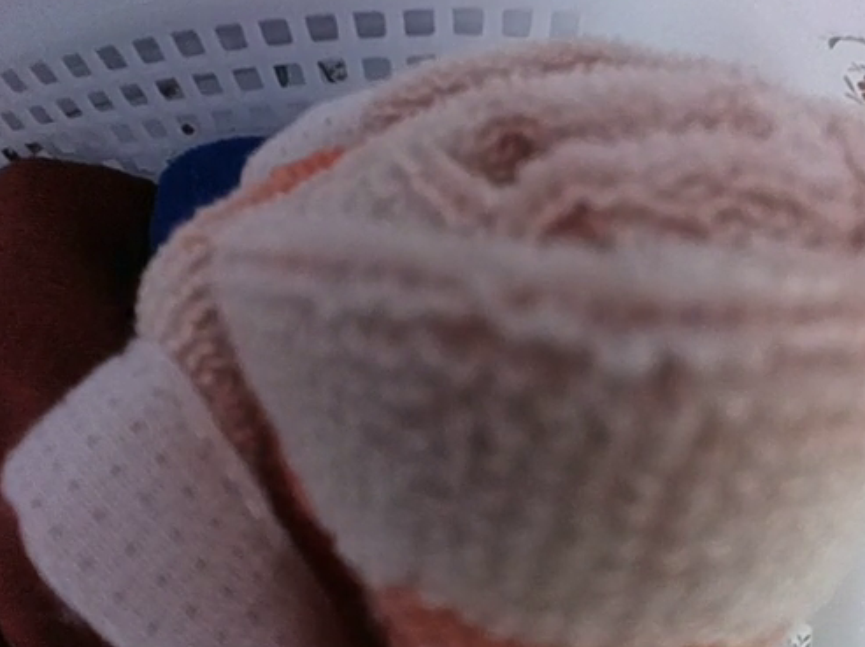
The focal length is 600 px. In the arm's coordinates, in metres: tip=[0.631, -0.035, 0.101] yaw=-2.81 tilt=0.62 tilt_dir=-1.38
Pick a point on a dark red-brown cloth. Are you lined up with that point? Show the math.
Dark red-brown cloth: at (64, 258)
Where the gripper would land, going straight down: (491, 503)
Offset right in the image ≈ -0.114 m
Offset up in the image ≈ 0.067 m
Image right, in the arm's axes = (cos(yaw), sin(yaw)) = (cos(-2.81), sin(-2.81)) = (-0.946, -0.326)
Image up, in the arm's axes = (-sin(yaw), cos(yaw)) = (0.326, -0.946)
Move = offset right * image right + offset up * image up = -0.114 * (-0.946, -0.326) + 0.067 * (0.326, -0.946) = (0.130, -0.026) m
New position = tip + move = (0.631, -0.035) + (0.130, -0.026) = (0.761, -0.061) m
Length of the move = sqrt(0.130^2 + (-0.026)^2) = 0.133 m
Lined up (within 0.02 m)? 0.133 >= 0.02, so no
